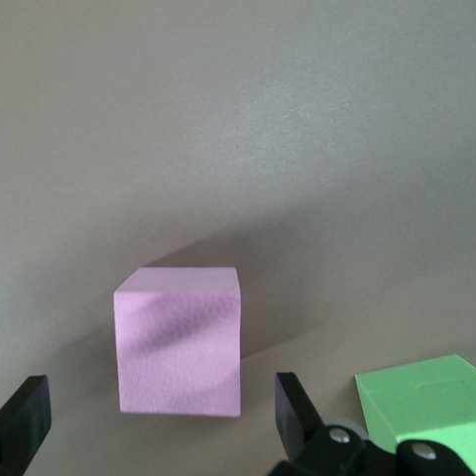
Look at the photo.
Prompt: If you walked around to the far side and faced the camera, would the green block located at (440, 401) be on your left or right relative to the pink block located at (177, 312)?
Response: Left.

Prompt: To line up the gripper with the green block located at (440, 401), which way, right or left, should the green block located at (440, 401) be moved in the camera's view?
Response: Left.

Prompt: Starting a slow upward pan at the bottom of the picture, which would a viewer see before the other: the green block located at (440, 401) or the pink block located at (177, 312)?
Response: The green block.

